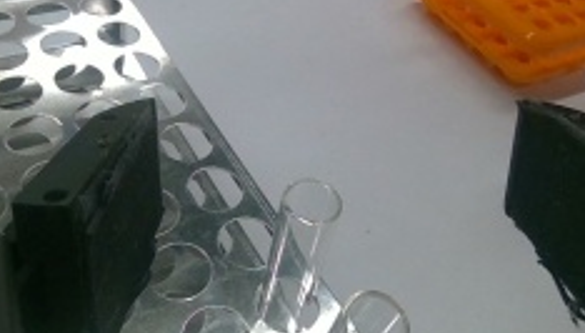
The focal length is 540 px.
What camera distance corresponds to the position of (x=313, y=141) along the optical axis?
0.31 m

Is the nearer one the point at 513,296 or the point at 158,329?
the point at 158,329

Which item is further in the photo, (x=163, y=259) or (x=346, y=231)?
(x=346, y=231)

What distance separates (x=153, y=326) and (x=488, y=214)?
0.684 feet

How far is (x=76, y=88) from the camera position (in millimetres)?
201

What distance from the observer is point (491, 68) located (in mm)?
394

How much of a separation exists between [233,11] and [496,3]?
0.18 metres

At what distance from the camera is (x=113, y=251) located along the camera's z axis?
0.08 meters

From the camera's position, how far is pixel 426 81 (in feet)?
1.21

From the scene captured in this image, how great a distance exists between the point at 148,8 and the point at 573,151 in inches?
13.06

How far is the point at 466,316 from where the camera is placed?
0.25 m

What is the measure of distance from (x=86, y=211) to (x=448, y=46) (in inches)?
14.75

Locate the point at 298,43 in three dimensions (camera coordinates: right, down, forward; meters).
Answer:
(0.004, -0.085, 0.372)

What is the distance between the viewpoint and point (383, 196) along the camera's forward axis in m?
0.29

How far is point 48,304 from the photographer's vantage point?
0.07 meters

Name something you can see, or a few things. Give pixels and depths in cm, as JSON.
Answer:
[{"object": "metal rack", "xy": [38, 91], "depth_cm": 19.7}]

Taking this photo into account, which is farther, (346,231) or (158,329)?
(346,231)

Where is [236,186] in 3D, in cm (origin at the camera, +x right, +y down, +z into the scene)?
(-1.9, 0.7, 18.5)
